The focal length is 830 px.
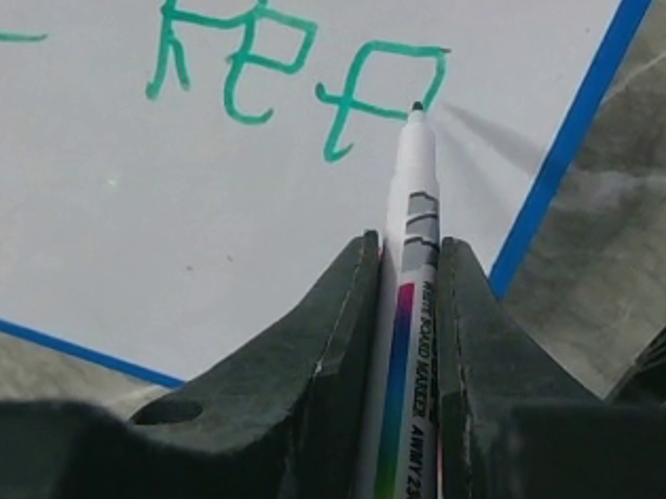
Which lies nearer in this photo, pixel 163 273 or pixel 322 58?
pixel 322 58

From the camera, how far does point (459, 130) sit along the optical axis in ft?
0.66

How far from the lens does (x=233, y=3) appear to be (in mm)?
197

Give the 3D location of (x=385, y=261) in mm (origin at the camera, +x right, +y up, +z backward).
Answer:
(9, -2, -138)

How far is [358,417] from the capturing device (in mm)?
105

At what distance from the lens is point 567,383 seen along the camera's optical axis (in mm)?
86

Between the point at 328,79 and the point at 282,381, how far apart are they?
0.13m

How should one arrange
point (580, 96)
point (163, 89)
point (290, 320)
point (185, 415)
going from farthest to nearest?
point (163, 89)
point (580, 96)
point (290, 320)
point (185, 415)

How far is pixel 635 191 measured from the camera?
10.56 inches

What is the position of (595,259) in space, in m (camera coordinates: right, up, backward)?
(0.088, -0.003, -0.273)

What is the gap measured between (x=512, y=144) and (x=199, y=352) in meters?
0.13

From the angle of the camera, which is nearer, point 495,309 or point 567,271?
point 495,309

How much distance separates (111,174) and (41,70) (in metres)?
0.03

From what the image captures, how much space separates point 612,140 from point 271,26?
0.13 m

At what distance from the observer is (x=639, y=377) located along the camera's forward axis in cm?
25.6

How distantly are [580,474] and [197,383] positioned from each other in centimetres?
6.0

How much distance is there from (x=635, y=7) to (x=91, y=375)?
0.25 metres

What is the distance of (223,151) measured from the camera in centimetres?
22.6

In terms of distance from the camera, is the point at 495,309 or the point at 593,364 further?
the point at 593,364

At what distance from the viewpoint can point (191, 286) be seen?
263 mm

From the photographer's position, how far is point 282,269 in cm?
24.9

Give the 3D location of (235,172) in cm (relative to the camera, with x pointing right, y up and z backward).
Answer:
(-2.6, 2.1, -23.0)

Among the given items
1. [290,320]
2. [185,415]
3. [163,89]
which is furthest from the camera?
[163,89]
